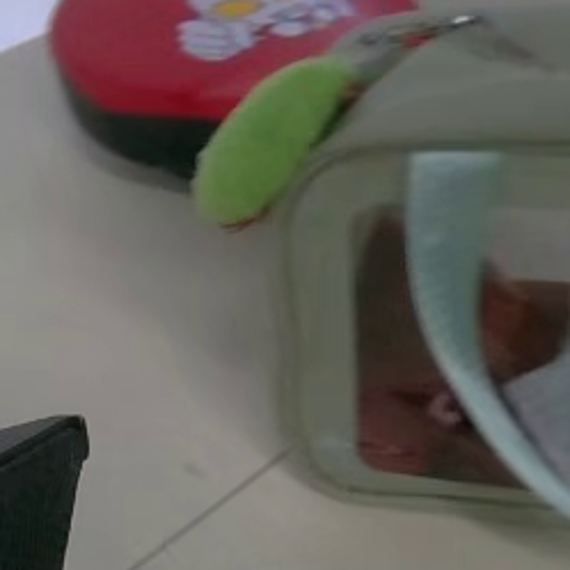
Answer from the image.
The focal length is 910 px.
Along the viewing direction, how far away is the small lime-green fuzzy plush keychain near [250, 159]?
I'd say 246 mm.
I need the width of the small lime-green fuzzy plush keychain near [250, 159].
23 mm
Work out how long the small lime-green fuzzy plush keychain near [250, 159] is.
Estimated 57 mm.
